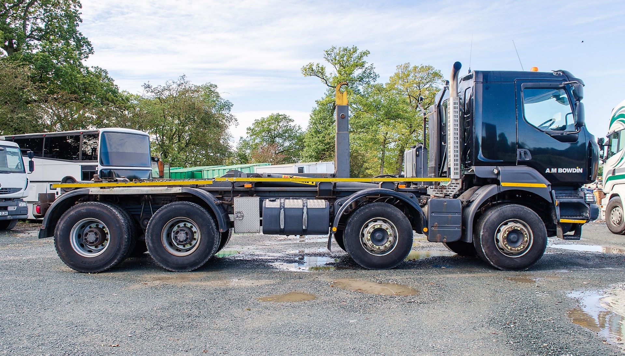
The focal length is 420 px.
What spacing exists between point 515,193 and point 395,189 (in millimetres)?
1976

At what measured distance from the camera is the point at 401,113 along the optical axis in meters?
38.1

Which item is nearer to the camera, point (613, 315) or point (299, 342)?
point (299, 342)

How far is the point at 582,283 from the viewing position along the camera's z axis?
600cm

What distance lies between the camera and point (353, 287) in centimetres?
576

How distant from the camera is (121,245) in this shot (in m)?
6.86

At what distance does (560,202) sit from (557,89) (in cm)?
183

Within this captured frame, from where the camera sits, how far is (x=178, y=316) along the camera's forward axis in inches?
181

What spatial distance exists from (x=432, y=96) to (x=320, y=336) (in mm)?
37061

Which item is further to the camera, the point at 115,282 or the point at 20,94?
the point at 20,94

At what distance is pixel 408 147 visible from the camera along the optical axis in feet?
119

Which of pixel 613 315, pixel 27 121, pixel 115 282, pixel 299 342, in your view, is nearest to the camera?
pixel 299 342

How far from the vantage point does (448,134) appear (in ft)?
23.7

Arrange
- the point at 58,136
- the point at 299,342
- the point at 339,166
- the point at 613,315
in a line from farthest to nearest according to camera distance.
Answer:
the point at 58,136, the point at 339,166, the point at 613,315, the point at 299,342

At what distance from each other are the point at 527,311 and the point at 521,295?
69cm

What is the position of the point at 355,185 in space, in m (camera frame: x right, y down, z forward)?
(0.74, 0.13, 7.29)

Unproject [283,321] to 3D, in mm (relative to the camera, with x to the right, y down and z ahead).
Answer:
(-303, 1491, 4406)

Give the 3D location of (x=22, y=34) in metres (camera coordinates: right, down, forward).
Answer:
(-17.31, -8.58, 25.30)

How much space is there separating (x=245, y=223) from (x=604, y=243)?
8.66 metres

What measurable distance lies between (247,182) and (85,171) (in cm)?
1245

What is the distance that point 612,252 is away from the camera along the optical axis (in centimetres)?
884

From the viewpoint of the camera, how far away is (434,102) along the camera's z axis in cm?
828
